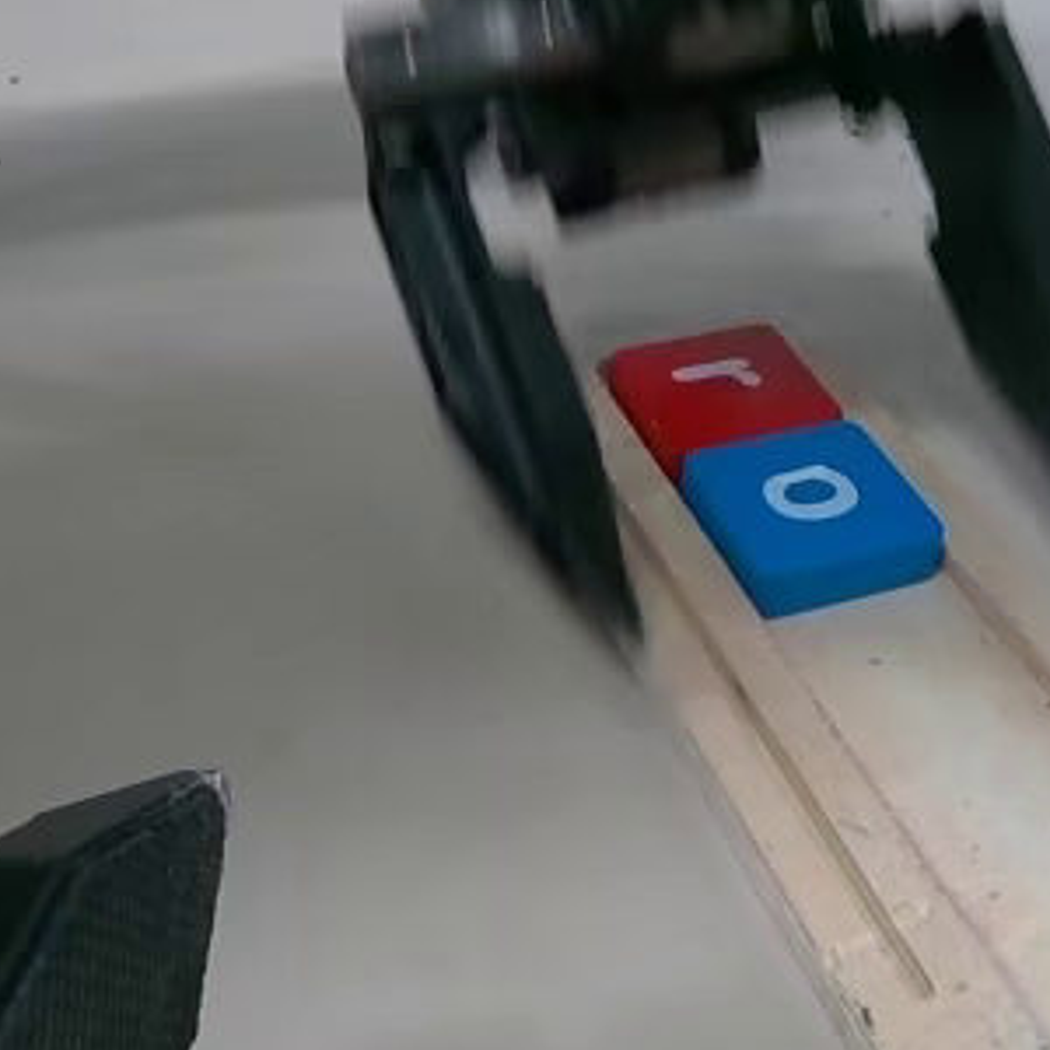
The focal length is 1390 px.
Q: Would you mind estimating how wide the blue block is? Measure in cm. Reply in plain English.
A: The blue block is roughly 3.2 centimetres across.
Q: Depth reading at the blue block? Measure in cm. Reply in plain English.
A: From the look of it, the blue block is 20.2 centimetres from the camera.
